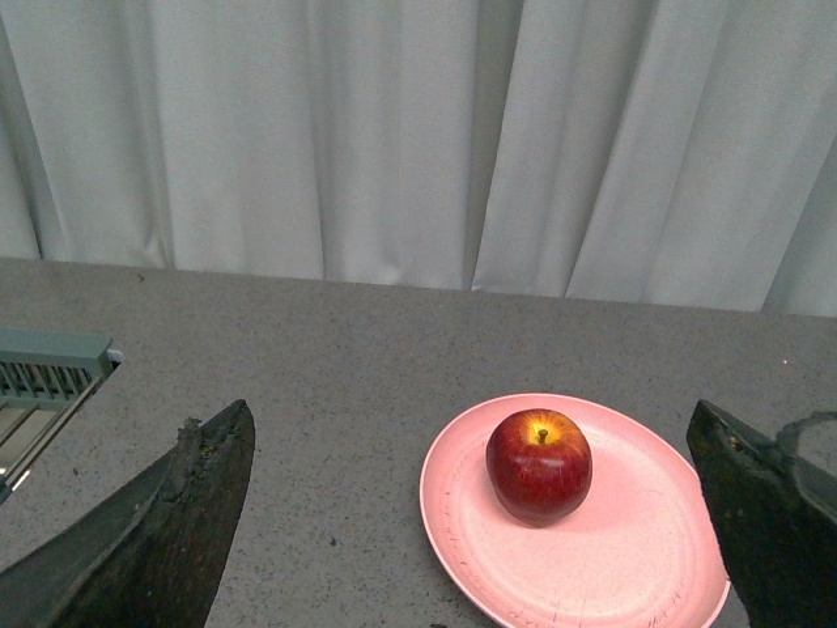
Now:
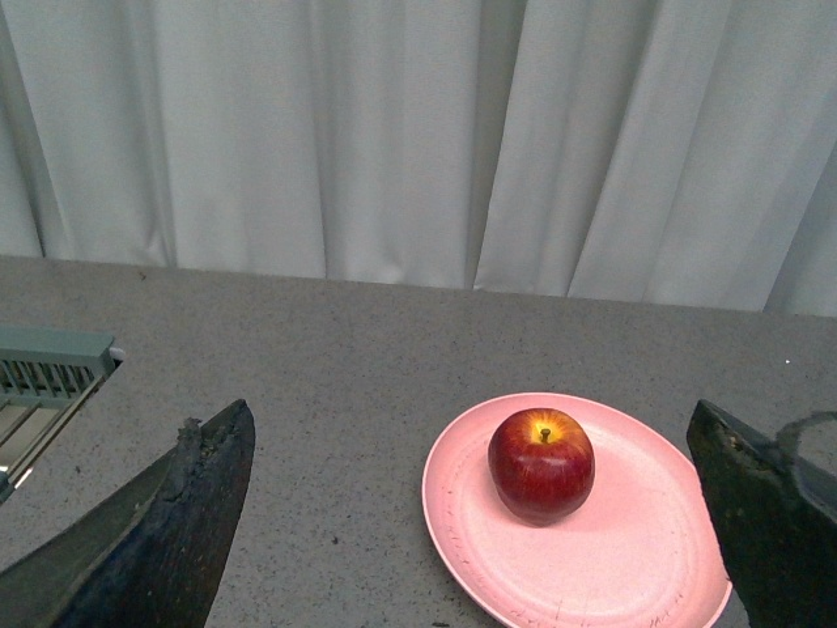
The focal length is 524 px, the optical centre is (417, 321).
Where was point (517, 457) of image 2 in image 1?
[514, 458]
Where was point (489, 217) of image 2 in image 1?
[487, 218]
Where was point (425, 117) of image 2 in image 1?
[423, 118]
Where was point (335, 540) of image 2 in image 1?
[333, 542]
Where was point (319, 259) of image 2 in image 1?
[317, 260]
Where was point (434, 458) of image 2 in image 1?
[432, 459]
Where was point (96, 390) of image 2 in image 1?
[93, 392]
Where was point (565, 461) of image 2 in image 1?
[563, 462]
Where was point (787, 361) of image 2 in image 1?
[785, 362]
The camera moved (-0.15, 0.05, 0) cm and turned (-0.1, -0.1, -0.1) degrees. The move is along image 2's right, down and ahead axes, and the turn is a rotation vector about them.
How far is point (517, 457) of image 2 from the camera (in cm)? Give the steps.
Match in image 1: (514, 458)
Lens distortion: small
With the camera's turn undone = (514, 458) rotated by (0.1, 0.1, 0.1) degrees = (515, 457)
Disparity in x = 515 - 517 = -2 px, too small to triangulate
Estimated depth: about 37.3 cm
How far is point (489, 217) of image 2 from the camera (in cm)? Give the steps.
Match in image 1: (487, 218)
Lens distortion: small
With the camera's turn undone = (487, 218) rotated by (0.1, 0.1, 0.1) degrees = (488, 217)
Disparity in x = 488 - 489 = -1 px, too small to triangulate
Estimated depth: about 65.9 cm
